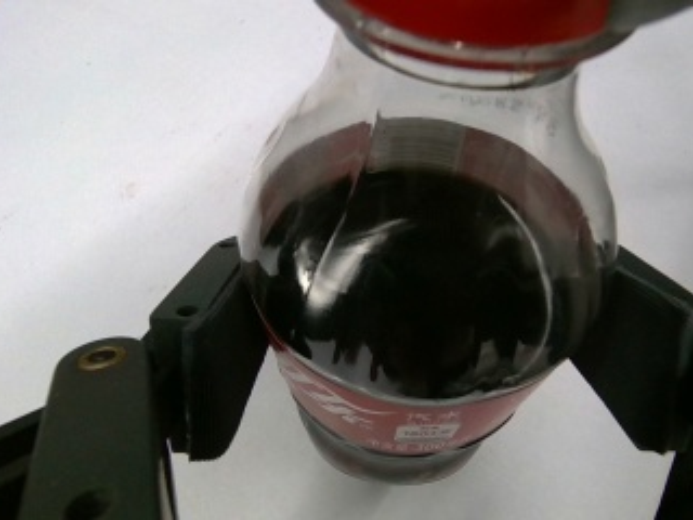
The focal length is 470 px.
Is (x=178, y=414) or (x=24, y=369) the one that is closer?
(x=178, y=414)

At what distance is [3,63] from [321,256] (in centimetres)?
34.7

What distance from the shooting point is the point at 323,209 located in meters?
0.068

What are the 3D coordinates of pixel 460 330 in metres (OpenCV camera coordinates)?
(0.016, 0.010, 0.064)

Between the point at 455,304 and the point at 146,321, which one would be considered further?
the point at 146,321

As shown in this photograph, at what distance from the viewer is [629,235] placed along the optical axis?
234 mm

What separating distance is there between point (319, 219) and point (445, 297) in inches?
0.83

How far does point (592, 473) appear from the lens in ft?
0.571

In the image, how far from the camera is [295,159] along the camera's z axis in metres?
0.073

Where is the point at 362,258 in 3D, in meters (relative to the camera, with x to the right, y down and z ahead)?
(0.002, 0.000, 0.066)

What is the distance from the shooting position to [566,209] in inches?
2.63

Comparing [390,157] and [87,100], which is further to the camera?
[87,100]

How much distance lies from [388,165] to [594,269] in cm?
3.9

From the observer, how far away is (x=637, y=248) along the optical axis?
229mm

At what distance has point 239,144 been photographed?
0.272 m

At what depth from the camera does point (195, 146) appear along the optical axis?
0.892 ft

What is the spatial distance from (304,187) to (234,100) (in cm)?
24.6

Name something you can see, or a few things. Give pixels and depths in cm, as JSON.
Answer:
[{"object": "small cola bottle", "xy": [423, 297], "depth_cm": 6.4}]
